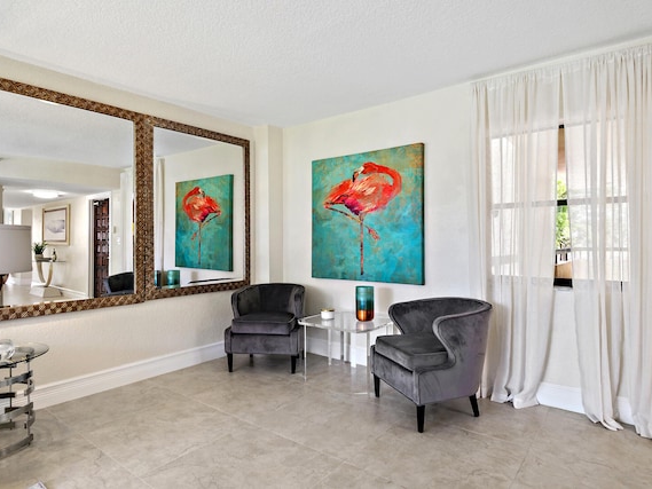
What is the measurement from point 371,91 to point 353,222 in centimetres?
128

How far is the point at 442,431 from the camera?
2.75 m

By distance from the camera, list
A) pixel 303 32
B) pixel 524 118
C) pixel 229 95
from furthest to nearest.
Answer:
pixel 229 95
pixel 524 118
pixel 303 32

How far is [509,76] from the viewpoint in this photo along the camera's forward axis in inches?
129

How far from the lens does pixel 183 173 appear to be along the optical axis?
13.6 feet

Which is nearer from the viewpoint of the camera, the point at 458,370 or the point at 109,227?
the point at 458,370

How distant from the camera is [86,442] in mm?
2595

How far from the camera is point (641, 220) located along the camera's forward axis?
275 centimetres

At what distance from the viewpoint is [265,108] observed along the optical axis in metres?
4.15

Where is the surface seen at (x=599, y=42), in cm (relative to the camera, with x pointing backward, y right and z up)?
(-286, 188, 139)

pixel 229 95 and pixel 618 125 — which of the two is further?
pixel 229 95

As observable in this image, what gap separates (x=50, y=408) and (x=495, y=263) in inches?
142

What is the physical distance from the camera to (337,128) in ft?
14.5

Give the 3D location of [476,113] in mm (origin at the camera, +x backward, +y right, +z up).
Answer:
(-3415, 1232, 1074)

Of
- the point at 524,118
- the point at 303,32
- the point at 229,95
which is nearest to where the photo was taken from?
the point at 303,32

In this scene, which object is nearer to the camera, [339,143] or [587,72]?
[587,72]

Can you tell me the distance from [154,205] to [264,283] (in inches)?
57.9

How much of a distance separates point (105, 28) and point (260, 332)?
104 inches

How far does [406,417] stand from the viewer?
295 centimetres

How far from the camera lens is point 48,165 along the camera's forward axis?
10.6ft

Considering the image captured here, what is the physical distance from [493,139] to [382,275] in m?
1.56

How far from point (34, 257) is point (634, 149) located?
432 cm

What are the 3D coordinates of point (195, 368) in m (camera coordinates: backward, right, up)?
(-4.11, -1.30, -1.23)
